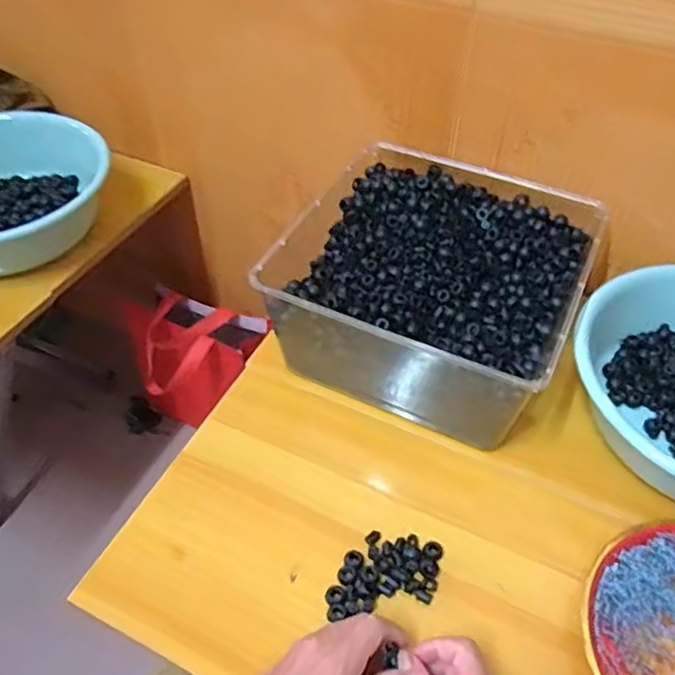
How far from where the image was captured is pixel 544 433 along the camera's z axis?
0.680 m

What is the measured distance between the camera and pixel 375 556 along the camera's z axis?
57.6 centimetres

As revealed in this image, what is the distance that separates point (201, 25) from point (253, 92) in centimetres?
10.6

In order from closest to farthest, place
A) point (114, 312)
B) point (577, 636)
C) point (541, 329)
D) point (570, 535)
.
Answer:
point (577, 636) → point (570, 535) → point (541, 329) → point (114, 312)

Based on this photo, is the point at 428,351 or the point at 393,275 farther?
the point at 393,275

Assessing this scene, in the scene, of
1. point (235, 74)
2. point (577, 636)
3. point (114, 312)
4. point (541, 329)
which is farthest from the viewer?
point (114, 312)

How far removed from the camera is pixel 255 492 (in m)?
0.640

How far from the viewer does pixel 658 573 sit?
55.1 centimetres

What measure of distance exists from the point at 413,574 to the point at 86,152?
0.739m

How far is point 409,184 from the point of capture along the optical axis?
0.751 meters

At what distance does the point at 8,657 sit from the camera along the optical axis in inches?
37.61

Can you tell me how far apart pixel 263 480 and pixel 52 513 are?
63.7 centimetres

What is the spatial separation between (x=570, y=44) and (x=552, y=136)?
0.097m

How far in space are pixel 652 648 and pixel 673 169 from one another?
0.481m

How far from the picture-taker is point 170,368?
3.384ft

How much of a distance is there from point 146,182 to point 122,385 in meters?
0.407

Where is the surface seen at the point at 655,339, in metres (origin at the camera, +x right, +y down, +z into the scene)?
(0.356, 0.002, 0.717)

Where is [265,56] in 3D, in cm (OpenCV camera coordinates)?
(-9.5, -37.0, 84.3)

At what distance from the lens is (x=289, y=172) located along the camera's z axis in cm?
93.9

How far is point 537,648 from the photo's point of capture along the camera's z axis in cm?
53.0

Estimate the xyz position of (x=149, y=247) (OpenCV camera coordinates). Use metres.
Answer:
(-0.305, -0.145, 1.041)

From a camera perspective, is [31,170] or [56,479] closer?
[31,170]
